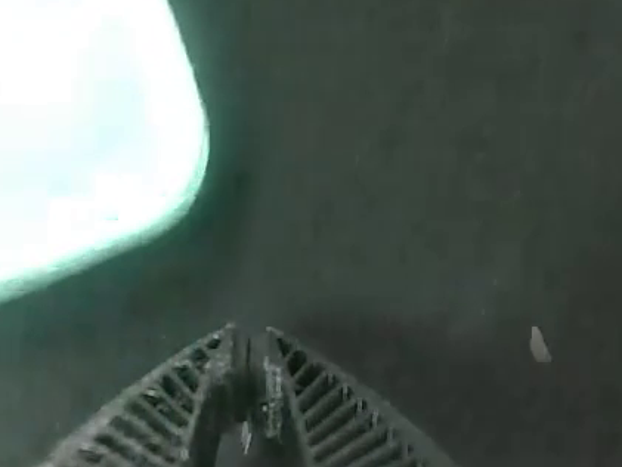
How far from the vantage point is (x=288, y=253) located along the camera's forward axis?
14.7cm

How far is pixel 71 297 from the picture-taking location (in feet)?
0.465

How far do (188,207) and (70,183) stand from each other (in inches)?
1.01

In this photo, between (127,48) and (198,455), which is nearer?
(198,455)

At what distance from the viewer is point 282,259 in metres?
0.147

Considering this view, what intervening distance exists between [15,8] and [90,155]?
0.126 ft

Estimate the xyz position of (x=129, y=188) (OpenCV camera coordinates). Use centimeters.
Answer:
(-3.9, -1.0, 14.5)

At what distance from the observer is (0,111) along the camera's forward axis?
14.6 centimetres

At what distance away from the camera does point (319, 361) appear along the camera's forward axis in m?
0.119

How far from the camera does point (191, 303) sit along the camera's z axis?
0.471 ft

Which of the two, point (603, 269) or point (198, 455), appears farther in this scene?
point (603, 269)

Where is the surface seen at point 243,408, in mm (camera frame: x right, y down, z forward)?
(-13, 34, 128)

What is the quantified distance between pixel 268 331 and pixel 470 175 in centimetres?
6.0

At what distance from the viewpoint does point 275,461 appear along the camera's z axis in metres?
0.136

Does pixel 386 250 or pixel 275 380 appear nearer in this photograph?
pixel 275 380

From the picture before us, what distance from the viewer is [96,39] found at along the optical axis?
152 millimetres

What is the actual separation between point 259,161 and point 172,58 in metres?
0.031

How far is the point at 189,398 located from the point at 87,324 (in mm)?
44

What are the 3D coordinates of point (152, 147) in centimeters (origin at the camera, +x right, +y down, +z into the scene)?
(-3.5, -1.9, 14.8)

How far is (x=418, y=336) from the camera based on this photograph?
14.7 centimetres
